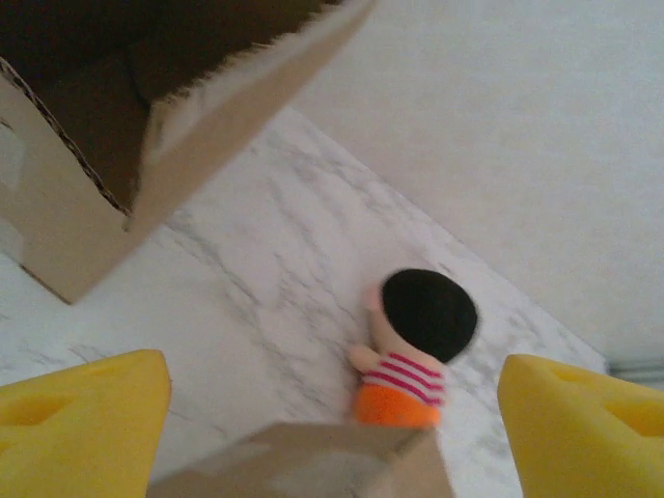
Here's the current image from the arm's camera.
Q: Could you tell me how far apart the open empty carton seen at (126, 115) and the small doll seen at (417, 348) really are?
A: 33.0 centimeters.
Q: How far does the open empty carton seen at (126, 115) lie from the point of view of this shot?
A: 34.2 centimeters.
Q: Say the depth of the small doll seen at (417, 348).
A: 37.9 centimeters.
